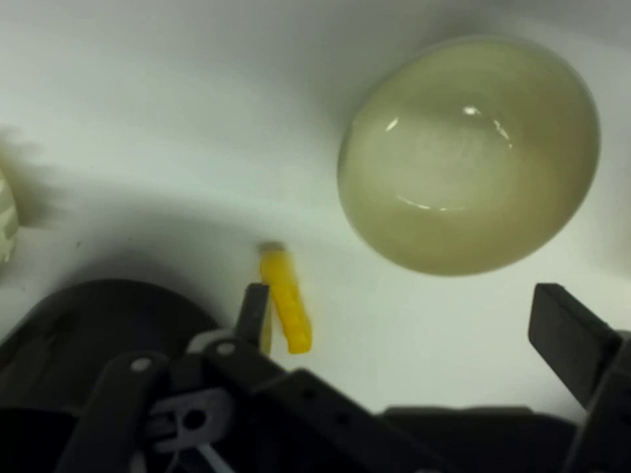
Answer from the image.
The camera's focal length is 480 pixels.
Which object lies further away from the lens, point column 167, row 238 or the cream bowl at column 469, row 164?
The more distant is point column 167, row 238.

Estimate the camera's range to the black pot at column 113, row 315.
It's 19.7 cm away.

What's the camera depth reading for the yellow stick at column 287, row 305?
I'd estimate 22.0 cm.

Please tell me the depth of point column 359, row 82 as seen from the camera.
Maybe 17.8 cm.

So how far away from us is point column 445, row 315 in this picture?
Estimated at 23.4 cm.

